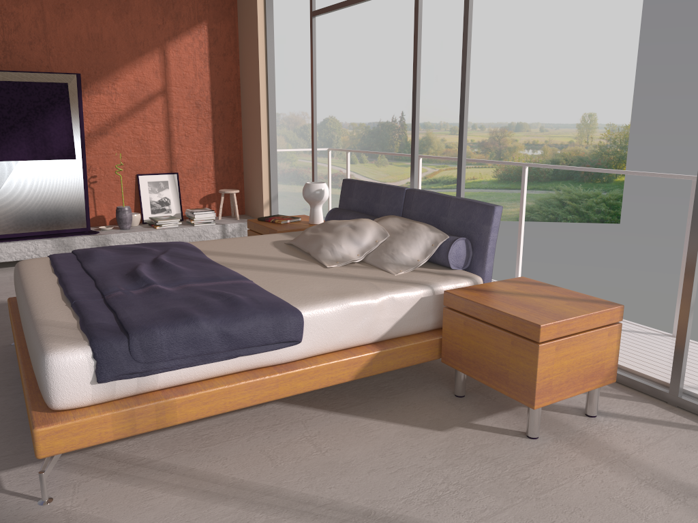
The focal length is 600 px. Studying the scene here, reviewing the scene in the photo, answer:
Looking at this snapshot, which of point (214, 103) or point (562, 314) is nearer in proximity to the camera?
point (562, 314)

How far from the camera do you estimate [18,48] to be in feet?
19.5

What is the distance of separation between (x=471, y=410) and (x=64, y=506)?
6.02ft

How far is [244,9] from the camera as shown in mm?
6801

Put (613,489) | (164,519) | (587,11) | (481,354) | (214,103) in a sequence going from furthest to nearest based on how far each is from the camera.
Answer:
(587,11) → (214,103) → (481,354) → (613,489) → (164,519)

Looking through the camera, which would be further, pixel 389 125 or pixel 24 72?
pixel 389 125

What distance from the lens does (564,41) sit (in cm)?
2156

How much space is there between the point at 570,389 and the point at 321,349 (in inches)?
45.2

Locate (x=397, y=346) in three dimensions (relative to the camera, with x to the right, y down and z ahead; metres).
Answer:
(0.24, 0.42, 3.01)

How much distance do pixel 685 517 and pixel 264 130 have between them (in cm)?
564

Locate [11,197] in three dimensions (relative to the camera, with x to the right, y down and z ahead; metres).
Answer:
(-3.20, -0.61, 5.75)

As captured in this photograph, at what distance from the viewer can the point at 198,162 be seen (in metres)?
7.07

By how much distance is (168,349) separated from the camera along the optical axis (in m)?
2.43

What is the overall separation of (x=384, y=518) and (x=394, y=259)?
160 cm

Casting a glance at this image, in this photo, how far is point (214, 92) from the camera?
7009 millimetres

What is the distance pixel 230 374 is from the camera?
266cm

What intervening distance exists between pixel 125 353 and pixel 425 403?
1.50m

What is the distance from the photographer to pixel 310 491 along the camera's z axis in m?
2.34

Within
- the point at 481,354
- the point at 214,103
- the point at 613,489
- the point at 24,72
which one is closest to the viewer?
the point at 613,489

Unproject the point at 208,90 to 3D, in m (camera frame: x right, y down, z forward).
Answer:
(-1.62, -1.97, 6.98)

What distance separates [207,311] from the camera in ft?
8.53

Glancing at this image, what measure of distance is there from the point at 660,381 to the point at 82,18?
20.1 ft

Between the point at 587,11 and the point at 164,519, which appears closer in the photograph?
the point at 164,519
